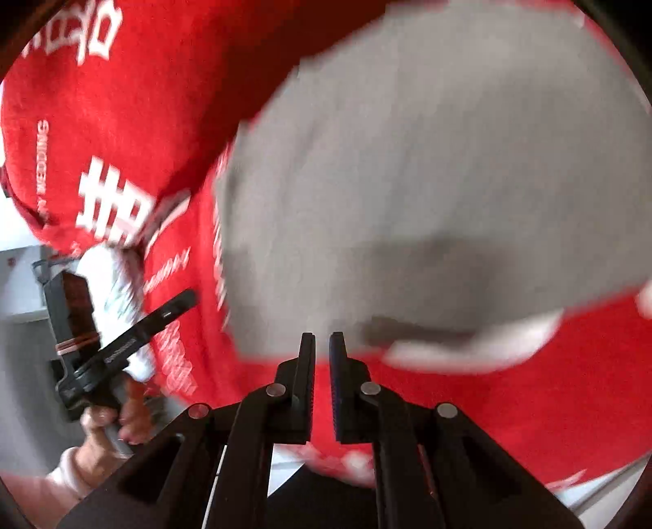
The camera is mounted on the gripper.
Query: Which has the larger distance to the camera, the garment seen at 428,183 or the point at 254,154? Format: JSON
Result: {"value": "point at 254,154"}
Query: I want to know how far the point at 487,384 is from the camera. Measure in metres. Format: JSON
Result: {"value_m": 0.122}
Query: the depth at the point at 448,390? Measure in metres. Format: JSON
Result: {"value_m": 0.139}
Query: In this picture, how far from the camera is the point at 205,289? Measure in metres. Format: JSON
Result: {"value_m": 0.377}
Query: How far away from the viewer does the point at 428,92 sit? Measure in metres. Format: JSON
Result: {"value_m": 0.120}
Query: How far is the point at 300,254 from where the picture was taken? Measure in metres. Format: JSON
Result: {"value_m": 0.202}
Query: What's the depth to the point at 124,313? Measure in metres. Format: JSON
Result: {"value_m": 0.617}
